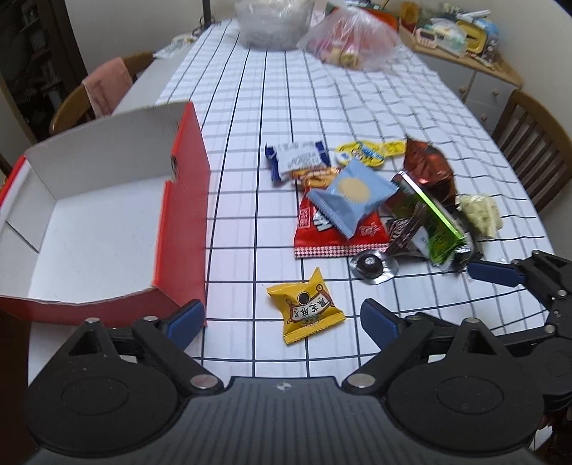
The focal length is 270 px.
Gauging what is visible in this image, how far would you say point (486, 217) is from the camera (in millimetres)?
239

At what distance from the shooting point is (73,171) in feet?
0.918

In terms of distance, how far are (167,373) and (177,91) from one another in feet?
1.791

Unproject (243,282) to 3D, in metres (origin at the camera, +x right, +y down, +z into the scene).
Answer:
(-0.038, 0.043, 0.253)

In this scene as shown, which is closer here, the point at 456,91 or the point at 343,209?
the point at 343,209

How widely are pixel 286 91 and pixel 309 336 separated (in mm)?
416

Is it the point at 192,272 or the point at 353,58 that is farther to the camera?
the point at 353,58

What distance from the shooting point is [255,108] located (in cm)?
40.9

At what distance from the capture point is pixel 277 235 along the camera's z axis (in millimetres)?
280

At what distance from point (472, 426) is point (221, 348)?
0.215 m

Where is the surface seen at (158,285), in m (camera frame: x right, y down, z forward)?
(-0.072, 0.028, 0.142)

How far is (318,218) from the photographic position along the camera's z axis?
26.2 centimetres

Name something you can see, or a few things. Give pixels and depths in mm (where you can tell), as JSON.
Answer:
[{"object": "brown packet", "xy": [429, 167], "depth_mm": 252}, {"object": "cluttered cabinet", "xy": [464, 54], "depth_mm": 630}, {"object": "light blue packet", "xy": [351, 196], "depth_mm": 250}, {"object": "clear container", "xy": [271, 20]}, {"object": "yellow packet", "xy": [305, 310], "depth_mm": 217}, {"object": "red packet", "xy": [321, 236], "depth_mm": 263}]

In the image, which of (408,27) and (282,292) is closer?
(282,292)

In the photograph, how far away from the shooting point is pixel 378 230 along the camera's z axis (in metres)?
0.259

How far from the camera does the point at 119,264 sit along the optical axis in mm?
260

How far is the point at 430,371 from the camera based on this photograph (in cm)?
5.7

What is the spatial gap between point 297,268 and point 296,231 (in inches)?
1.47
